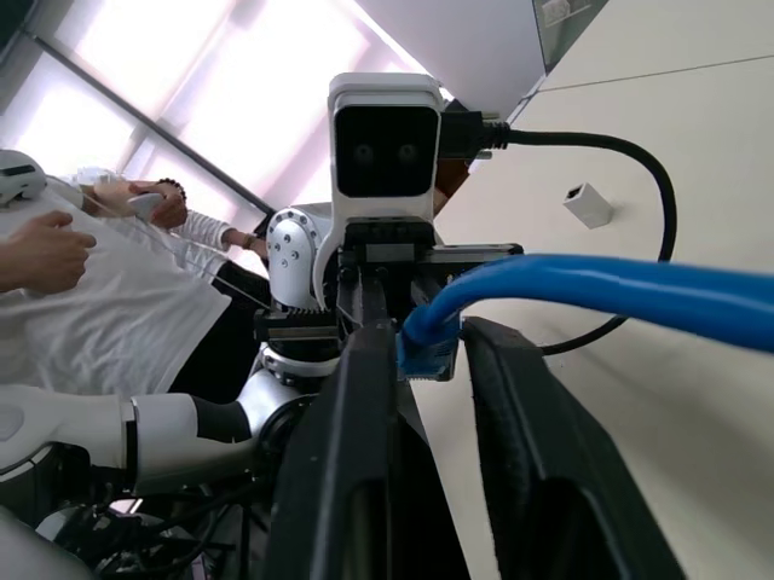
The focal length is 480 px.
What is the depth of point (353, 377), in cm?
7.3
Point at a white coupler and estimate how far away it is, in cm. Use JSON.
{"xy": [589, 204], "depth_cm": 37.1}
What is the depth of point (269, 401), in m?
0.344
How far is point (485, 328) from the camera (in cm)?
8.9
